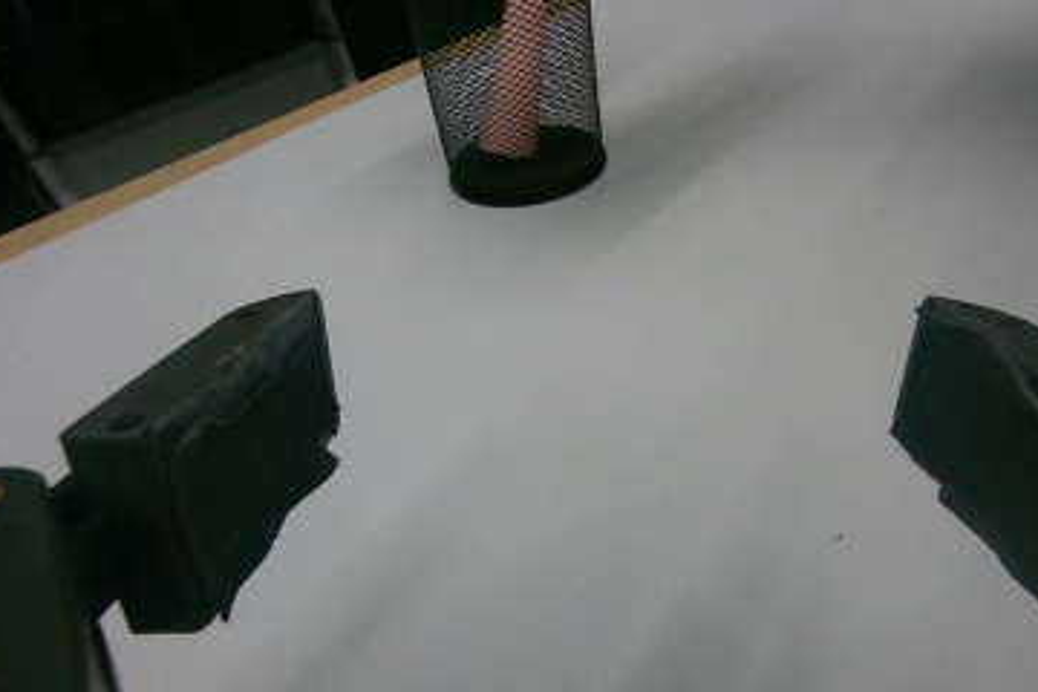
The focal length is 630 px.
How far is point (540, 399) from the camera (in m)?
0.205
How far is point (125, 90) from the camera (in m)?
1.432
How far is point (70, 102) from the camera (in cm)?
136.1
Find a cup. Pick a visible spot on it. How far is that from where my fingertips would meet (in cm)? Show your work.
Where the fingertips would meet: at (601, 318), depth ≈ 10.8 cm
Cup: at (520, 87), depth ≈ 27.5 cm
Ahead = object depth − fingertip depth = 27.5 − 10.8 = 16.7 cm
Right of the fingertips ≈ -2.8 cm
Down from the fingertips ≈ -10.9 cm
Straight-line distance = √(ahead² + right² + down²) = √(16.7² + (-2.8)² + (-10.9)²) = 20.1 cm
